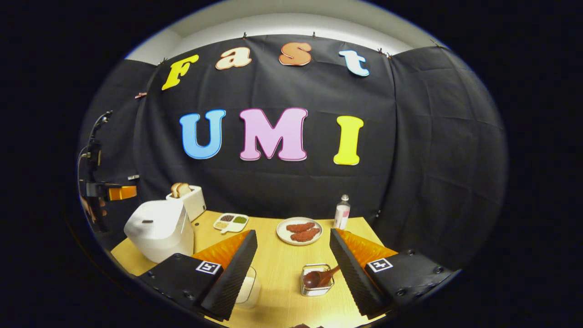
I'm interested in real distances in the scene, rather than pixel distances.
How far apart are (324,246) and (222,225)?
47.5 centimetres

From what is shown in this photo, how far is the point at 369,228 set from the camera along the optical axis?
56.6 centimetres

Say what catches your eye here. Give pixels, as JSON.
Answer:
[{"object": "chopstick holder", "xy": [316, 292]}]

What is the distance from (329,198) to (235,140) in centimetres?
65.2

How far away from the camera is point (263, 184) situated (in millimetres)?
790

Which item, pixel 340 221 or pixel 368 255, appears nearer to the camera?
pixel 368 255

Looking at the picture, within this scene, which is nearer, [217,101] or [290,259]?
[290,259]

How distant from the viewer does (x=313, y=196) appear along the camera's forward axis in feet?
2.691

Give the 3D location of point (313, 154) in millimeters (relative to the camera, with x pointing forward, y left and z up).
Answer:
(773, -115, 81)

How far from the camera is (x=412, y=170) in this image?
641 millimetres

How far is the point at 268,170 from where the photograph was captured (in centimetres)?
77.6

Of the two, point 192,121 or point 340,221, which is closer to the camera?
point 340,221

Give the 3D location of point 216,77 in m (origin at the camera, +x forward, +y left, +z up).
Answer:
(0.613, 0.447, 0.600)

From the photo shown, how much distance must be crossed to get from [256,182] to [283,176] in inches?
6.14

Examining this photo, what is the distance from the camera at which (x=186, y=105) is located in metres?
0.619

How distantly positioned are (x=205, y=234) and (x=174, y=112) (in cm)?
79.8

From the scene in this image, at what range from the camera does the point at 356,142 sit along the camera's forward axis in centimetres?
77.5

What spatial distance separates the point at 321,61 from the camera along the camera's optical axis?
0.664 meters
